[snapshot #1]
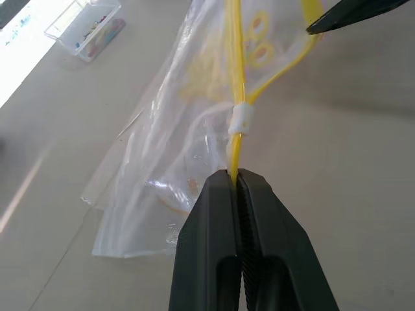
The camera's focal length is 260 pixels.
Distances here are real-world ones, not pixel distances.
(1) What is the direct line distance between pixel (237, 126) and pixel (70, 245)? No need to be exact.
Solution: The segment joining pixel (237, 126) and pixel (70, 245) has a length of 19 cm.
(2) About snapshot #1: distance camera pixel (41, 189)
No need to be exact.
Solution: The distance between the lens and pixel (41, 189) is 28 cm.
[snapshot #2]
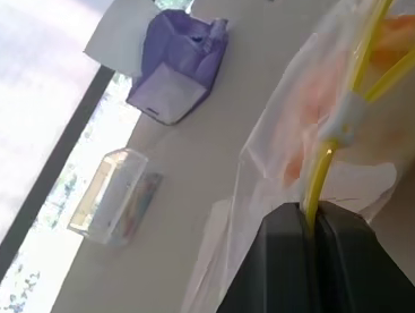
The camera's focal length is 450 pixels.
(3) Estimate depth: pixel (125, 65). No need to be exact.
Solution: Judging by eye, pixel (125, 65) is 51 cm from the camera.
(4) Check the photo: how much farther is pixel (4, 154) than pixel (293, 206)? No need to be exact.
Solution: Pixel (4, 154) is more remote from the camera than pixel (293, 206) by 75 cm.
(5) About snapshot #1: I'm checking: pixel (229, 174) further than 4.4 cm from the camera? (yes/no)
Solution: yes
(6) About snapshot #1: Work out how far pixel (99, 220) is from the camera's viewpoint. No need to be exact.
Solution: The image puts pixel (99, 220) at a depth of 21 cm.
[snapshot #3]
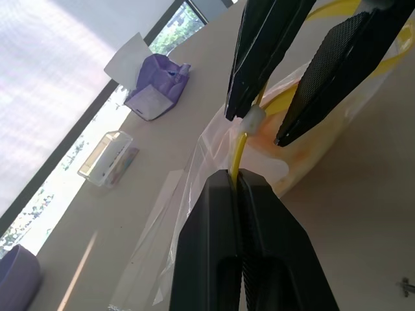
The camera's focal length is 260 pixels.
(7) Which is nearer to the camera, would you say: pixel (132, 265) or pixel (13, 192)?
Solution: Measured from the camera, the closer of pixel (132, 265) and pixel (13, 192) is pixel (132, 265).
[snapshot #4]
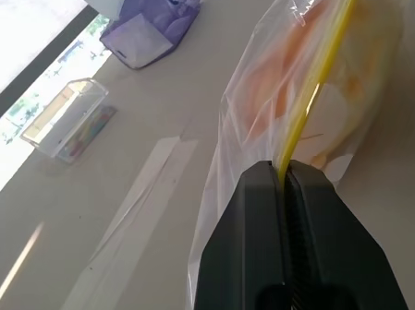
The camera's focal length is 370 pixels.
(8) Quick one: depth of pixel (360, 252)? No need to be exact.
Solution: The range from the camera to pixel (360, 252) is 6 cm.
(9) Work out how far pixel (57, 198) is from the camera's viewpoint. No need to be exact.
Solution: Along the camera's viewing axis, pixel (57, 198) is 41 cm out.
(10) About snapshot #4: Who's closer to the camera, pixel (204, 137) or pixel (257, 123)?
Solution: Out of pixel (204, 137) and pixel (257, 123), closest to the camera is pixel (257, 123).
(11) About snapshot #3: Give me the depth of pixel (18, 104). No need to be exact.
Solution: Pixel (18, 104) has a depth from the camera of 71 cm.
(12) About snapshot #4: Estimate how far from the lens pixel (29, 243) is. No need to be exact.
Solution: The camera is separated from pixel (29, 243) by 38 cm.
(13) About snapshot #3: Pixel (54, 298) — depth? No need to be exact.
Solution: The depth at pixel (54, 298) is 36 cm.
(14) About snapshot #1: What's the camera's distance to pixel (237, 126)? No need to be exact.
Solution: The camera's distance to pixel (237, 126) comes out to 10 cm.
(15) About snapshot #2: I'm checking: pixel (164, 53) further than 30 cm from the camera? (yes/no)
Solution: yes
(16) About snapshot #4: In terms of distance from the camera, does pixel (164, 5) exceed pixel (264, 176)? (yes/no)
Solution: yes
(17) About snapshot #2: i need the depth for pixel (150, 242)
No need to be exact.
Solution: Pixel (150, 242) lies at roughly 43 cm from the camera.
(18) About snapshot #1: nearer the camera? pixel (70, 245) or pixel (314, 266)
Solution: Out of pixel (70, 245) and pixel (314, 266), closest to the camera is pixel (314, 266).
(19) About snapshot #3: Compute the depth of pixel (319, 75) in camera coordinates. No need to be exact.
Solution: From the lens, pixel (319, 75) is about 10 cm away.
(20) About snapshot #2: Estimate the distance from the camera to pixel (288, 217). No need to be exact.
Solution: Pixel (288, 217) sits 8 cm from the camera.
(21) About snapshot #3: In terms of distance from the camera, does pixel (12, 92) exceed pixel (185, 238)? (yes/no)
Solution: yes
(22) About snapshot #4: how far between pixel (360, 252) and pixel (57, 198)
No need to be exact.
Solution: Pixel (57, 198) lies at a distance from pixel (360, 252) of about 39 cm.
